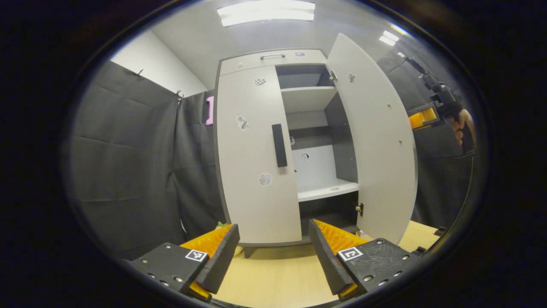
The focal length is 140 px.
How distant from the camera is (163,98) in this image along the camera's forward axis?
0.856m

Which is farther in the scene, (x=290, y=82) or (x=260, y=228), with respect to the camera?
(x=290, y=82)

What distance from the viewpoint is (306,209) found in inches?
28.98

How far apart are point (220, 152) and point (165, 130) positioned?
0.866 m

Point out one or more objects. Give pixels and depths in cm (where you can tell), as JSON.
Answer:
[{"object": "light grey shoe cabinet", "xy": [273, 58], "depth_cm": 48.3}, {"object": "wooden table", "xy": [273, 278]}, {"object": "shelves", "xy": [327, 191], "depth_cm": 48.6}]

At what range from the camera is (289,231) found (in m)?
0.418

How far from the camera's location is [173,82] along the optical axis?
1.254m

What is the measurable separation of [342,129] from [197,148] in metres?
1.025

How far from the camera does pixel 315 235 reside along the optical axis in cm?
11.1

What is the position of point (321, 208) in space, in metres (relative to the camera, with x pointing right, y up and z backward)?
(0.299, -0.359, -0.735)

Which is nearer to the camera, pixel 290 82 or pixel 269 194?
pixel 269 194

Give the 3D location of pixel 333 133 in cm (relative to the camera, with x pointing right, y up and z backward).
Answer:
(32.5, 13.6, -66.4)

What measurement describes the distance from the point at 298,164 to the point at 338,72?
56.2 centimetres

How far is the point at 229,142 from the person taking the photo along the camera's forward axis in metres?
0.464

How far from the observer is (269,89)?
0.463 metres

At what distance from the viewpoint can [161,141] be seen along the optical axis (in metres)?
0.834

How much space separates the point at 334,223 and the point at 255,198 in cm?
39.3

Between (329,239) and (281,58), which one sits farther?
(281,58)
